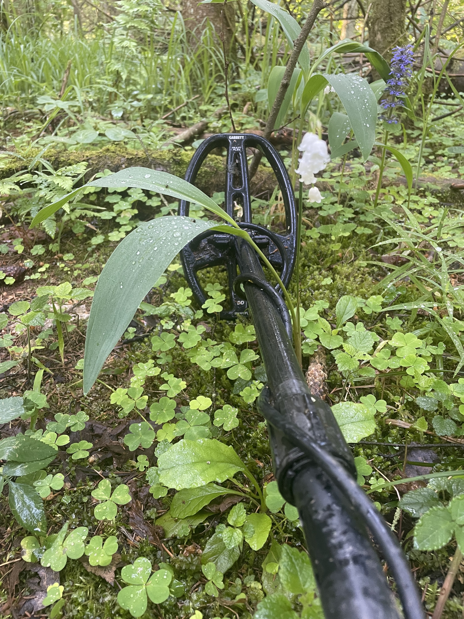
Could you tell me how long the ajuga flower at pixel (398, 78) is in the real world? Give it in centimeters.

Around 12.5 centimetres, longest side.

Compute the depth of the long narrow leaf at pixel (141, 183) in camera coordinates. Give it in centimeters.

About 35.9 centimetres.

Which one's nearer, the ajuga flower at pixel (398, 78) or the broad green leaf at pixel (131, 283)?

The closer one is the broad green leaf.

